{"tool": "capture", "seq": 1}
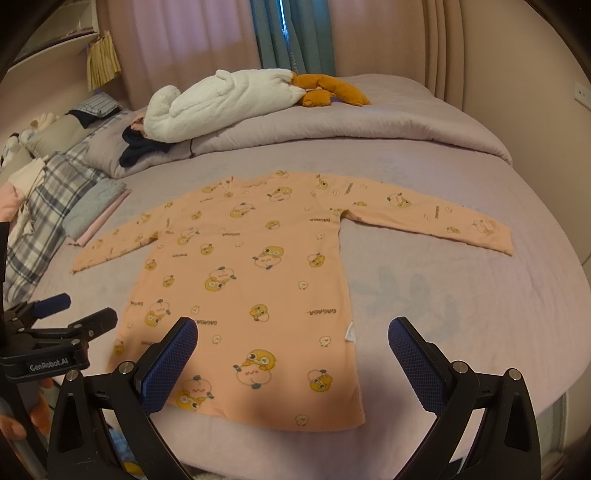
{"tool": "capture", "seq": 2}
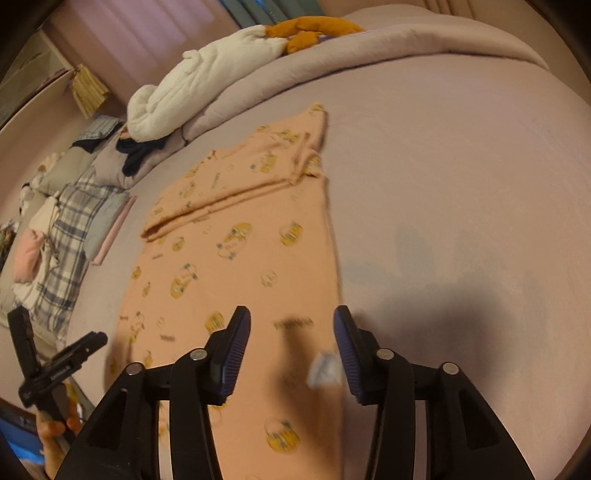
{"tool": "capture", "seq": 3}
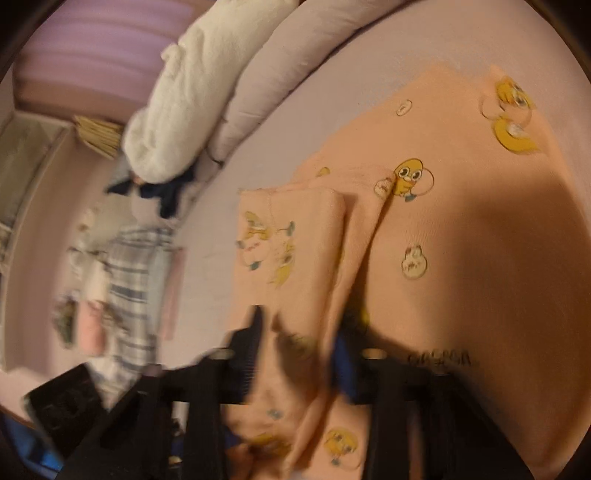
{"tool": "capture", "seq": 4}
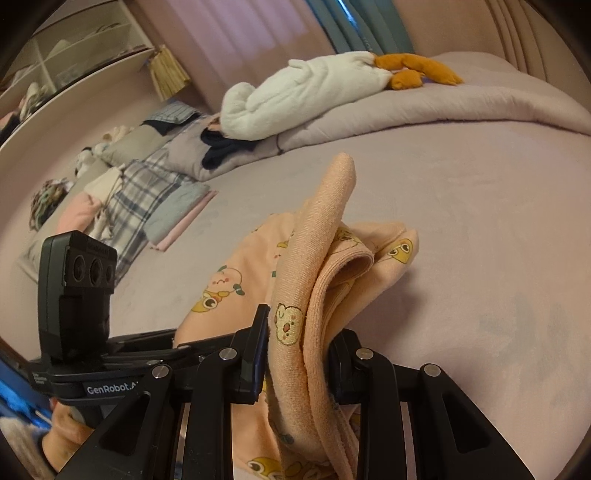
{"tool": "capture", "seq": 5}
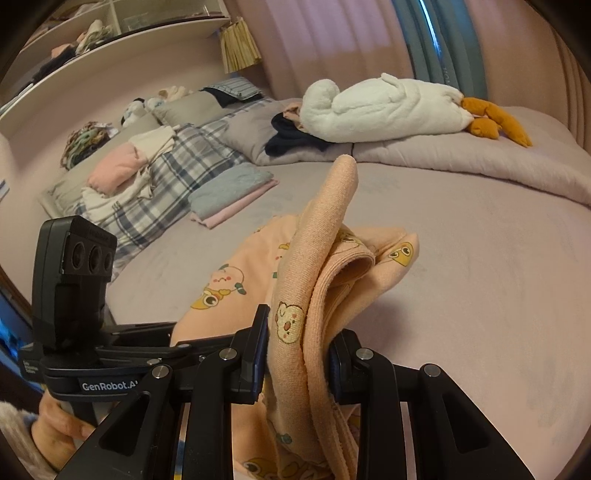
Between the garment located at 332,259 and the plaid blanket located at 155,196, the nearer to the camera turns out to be the garment.
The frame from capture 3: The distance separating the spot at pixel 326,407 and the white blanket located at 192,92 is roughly four hundred twenty-seven millimetres.
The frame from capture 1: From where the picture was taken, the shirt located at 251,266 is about two hundred twenty-three millimetres away.
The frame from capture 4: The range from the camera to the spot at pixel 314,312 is eighty-two millimetres.
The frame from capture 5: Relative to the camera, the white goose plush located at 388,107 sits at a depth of four hundred twenty millimetres.
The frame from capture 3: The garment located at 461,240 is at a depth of eighty-two millimetres.
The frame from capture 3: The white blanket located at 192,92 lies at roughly two hundred seventy-one millimetres from the camera.
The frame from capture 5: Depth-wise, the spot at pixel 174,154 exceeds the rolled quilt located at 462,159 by two hundred thirty-five millimetres.
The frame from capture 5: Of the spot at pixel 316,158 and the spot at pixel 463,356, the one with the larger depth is the spot at pixel 316,158.
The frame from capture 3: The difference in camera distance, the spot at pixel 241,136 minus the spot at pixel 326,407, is two hundred sixty-two millimetres.
